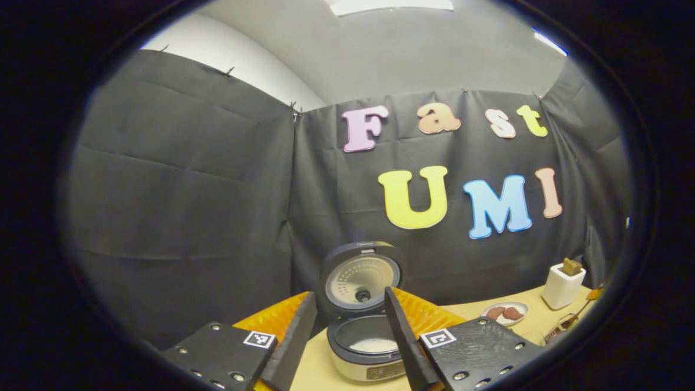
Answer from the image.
### Say the depth of the surface at (240,215). Report lengths in millimeters.
805

### Along the viewing direction, how far away is the surface at (369,218) (millimeters)?
938

### Find the depth of the surface at (259,135). Report lengths in millimeters.
1015

### How far into the scene is the surface at (366,301), counting from the camera (millimeters)?
456

### Measure how much further back the surface at (327,246) is relative to the surface at (471,237). Report lengths in millimeters.
229

### Let me know the depth of the surface at (479,204). Report lengths in millimeters.
764

### How far is the surface at (369,218) located from the surface at (327,246) (millimeters)?
282

